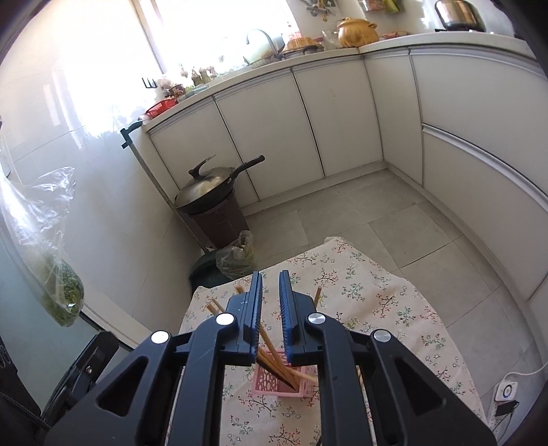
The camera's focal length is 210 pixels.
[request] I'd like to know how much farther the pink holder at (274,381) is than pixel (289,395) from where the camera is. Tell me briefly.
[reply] Roughly 5.3cm farther from the camera.
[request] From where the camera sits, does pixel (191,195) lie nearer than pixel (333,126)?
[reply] yes
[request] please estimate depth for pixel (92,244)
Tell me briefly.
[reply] The camera is 44.8cm from pixel (92,244).
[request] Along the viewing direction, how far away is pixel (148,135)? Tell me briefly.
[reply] Pixel (148,135) sits about 90.0cm away.
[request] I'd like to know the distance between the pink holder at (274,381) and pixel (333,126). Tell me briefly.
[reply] Approximately 110.0cm.
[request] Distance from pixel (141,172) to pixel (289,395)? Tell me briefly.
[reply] Looks like 96.0cm.
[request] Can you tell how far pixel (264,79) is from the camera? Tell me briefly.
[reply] Roughly 82.4cm.
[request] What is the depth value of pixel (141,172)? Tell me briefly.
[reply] Roughly 79.6cm.
